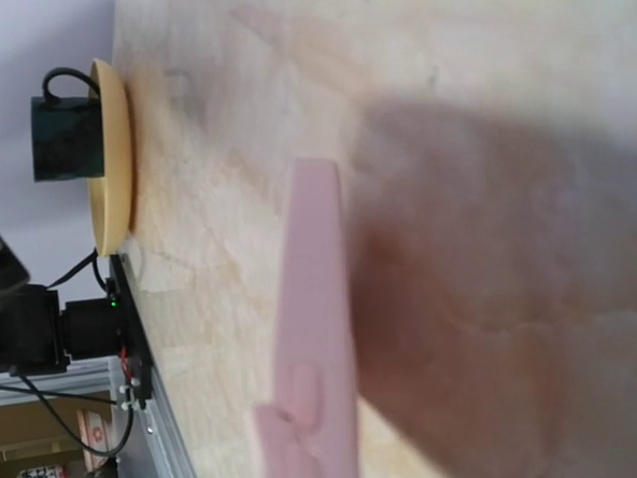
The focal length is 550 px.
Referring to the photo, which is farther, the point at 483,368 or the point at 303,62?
the point at 303,62

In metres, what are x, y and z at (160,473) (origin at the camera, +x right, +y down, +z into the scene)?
(-0.148, 0.221, 0.483)

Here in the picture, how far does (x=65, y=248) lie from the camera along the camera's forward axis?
737 millimetres

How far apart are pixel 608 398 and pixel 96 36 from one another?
663 millimetres

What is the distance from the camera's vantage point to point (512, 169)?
0.102 metres

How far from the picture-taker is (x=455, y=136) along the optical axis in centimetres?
11.6

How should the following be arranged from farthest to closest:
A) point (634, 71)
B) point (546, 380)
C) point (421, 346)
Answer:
point (421, 346), point (546, 380), point (634, 71)

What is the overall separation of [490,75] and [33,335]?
50.1 centimetres

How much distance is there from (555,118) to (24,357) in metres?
0.514

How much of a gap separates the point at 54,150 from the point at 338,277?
0.501 meters

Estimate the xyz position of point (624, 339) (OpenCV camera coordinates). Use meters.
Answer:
(0.050, 0.016, 0.082)

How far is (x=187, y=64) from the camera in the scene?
0.988 ft

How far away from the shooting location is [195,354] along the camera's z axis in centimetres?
33.2

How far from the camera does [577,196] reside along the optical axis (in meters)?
0.090

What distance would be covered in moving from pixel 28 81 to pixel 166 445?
1.485 feet

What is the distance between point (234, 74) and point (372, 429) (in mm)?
160

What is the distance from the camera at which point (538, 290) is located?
0.323ft

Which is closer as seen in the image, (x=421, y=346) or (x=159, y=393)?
(x=421, y=346)

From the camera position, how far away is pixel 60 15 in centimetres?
57.4

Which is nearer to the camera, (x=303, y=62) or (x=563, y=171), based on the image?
(x=563, y=171)

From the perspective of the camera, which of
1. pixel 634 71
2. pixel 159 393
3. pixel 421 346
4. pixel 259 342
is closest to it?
pixel 634 71

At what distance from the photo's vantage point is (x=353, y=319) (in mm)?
160

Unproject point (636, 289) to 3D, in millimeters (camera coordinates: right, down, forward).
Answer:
(51, 8, 80)
